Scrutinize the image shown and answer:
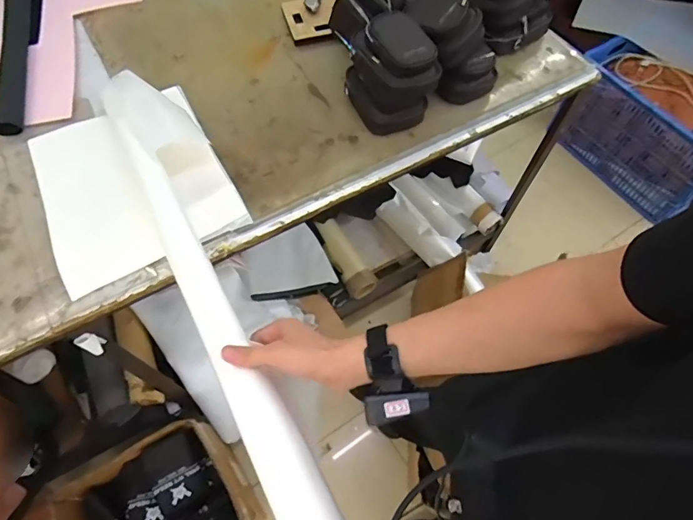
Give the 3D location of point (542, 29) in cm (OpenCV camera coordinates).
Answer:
(45.3, -53.4, 102.4)

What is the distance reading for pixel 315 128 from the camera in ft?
3.005

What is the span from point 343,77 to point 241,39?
0.308 meters

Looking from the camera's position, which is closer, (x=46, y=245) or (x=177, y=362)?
(x=46, y=245)

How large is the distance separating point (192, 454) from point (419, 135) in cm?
95.5

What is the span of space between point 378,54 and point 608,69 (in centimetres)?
166.2

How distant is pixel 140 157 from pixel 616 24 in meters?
2.128

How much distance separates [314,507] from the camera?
0.406 meters

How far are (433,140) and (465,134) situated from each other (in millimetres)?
74

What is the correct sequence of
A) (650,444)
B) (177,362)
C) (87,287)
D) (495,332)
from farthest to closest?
1. (177,362)
2. (87,287)
3. (495,332)
4. (650,444)

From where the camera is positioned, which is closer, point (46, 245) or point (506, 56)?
point (46, 245)

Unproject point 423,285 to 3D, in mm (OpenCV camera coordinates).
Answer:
(254, 83, 1457)

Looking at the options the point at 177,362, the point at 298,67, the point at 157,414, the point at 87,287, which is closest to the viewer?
the point at 87,287

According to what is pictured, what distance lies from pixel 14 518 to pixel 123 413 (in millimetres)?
357

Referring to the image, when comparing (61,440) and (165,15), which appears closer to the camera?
(165,15)

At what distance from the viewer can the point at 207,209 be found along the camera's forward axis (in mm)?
787

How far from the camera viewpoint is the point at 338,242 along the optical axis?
149.4 cm

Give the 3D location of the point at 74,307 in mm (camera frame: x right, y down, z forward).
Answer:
(-442, 77, 719)

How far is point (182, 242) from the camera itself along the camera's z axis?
63.3 cm

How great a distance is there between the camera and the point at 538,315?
1.321 ft

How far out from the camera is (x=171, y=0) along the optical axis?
110.7 centimetres

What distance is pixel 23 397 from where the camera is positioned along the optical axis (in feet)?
3.844

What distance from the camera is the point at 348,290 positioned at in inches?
56.14
